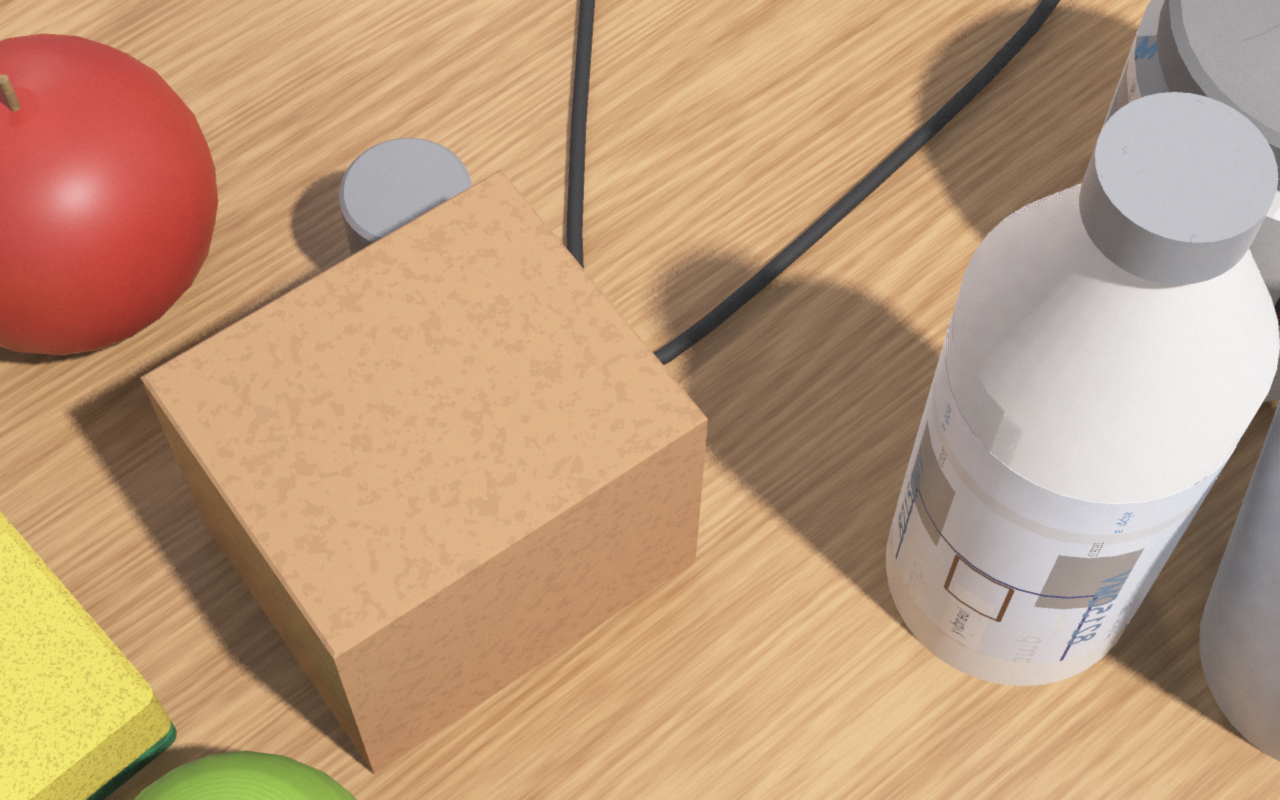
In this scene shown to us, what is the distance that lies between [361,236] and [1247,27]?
0.671 feet

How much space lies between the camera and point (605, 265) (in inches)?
20.19

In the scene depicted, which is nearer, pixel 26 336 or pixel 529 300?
pixel 529 300

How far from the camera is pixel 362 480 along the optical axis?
401mm

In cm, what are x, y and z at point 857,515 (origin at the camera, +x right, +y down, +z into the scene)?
(5.2, 2.8, 48.0)

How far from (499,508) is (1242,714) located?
6.97 inches

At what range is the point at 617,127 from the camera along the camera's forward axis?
0.533 meters

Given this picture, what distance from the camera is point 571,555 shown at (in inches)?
16.54

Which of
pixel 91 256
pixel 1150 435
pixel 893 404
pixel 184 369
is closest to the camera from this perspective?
pixel 1150 435

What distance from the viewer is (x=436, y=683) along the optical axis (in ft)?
1.405

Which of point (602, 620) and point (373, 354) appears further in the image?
point (602, 620)

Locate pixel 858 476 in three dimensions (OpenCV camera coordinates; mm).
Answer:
(53, 19, 485)

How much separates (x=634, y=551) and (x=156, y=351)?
141 mm

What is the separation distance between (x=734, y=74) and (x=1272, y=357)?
21.5 cm

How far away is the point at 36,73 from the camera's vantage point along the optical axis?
453 mm

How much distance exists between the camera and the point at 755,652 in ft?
1.520

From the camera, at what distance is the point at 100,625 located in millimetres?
465
